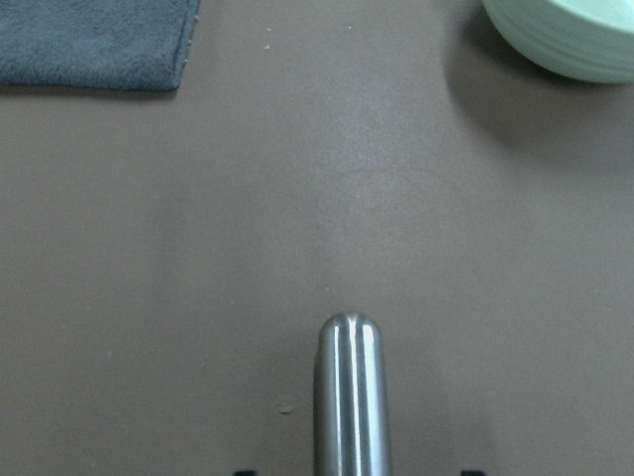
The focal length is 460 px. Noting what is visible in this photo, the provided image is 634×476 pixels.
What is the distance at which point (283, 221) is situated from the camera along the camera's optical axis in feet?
0.666

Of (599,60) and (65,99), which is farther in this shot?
(65,99)

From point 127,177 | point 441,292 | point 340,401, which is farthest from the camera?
point 127,177

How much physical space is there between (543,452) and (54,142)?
25.0 cm

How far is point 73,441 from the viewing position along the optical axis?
0.170 metres

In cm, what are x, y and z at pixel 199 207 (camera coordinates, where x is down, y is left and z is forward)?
(-1.3, 5.3, 20.6)

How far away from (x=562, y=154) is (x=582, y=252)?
0.049 m

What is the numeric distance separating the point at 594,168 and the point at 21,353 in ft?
0.860

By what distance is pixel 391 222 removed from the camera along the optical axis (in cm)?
20.2

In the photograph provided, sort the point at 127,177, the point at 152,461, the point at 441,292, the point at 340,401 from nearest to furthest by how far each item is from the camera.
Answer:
the point at 340,401
the point at 152,461
the point at 441,292
the point at 127,177

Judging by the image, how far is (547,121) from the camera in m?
0.223

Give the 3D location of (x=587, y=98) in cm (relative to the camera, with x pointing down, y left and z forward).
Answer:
(-6.9, -13.5, 22.8)

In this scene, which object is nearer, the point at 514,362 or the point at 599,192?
the point at 514,362

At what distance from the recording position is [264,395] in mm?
176

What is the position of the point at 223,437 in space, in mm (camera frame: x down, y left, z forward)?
(75, 35, 170)

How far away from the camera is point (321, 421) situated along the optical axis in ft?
0.458

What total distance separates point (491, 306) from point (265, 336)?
0.093 meters

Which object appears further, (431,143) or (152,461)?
(431,143)

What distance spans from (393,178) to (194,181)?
9.2cm

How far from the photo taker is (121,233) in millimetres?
202

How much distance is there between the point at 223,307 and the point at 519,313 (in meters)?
0.121

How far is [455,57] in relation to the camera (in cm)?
23.8

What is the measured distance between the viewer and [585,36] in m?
0.187
